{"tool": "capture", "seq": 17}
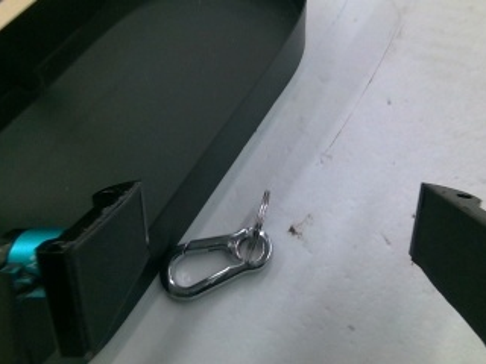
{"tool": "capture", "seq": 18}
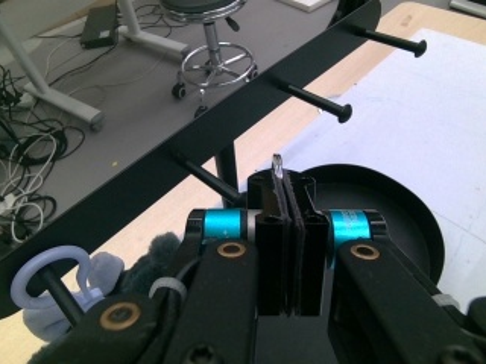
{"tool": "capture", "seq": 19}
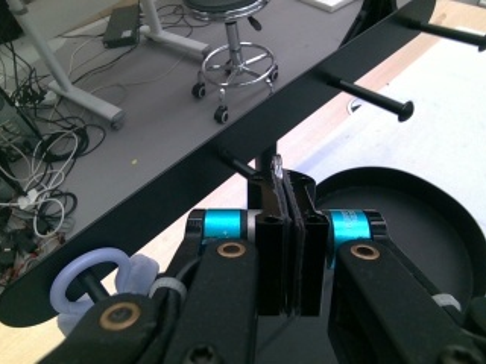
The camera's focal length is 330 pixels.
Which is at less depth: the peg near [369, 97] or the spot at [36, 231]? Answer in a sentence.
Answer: The peg near [369, 97] is the nearer one.
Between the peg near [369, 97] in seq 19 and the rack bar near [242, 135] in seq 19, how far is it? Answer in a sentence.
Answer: That's roughly 59 mm.
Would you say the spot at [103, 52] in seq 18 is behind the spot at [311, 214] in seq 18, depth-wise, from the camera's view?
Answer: yep
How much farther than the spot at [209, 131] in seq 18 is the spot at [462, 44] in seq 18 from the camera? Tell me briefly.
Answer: 343 mm.
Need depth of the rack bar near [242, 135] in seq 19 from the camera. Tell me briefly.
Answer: Roughly 132 mm from the viewpoint.
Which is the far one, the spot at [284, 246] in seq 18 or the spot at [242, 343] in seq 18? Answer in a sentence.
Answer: The spot at [284, 246] in seq 18 is further away.
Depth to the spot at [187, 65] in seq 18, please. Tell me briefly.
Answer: 1593 mm or so.
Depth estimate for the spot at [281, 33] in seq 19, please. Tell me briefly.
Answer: 1832 mm from the camera.
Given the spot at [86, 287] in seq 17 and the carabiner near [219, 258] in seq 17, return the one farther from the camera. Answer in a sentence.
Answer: The carabiner near [219, 258] in seq 17 is the farther one.
